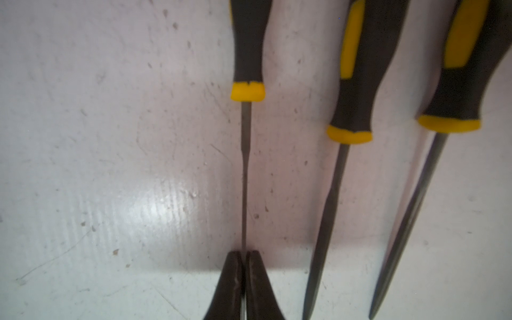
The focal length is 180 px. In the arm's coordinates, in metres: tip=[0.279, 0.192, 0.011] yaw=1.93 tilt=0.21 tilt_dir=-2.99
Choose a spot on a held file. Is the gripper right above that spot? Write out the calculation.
Held file: pixel (244, 171)
Spot straight below the gripper: (248, 259)
Error right in the picture ≈ -0.002 m
Error up in the picture ≈ 0.046 m
Picture right, in the arm's axes = (cos(yaw), sin(yaw)) = (cos(1.93), sin(1.93)) = (-0.352, 0.936)
Picture up, in the arm's axes = (-sin(yaw), cos(yaw)) = (-0.936, -0.352)
Move = error right · picture right + error up · picture up = -0.002 · (-0.352, 0.936) + 0.046 · (-0.936, -0.352) = (-0.042, -0.018) m
Goal = tip + move = (0.279, 0.192) + (-0.042, -0.018) = (0.237, 0.174) m
Distance to move = √((-0.042)² + (-0.018)²) = 0.046 m
Lined up (within 0.02 m)? 0.046 ≥ 0.02, so no
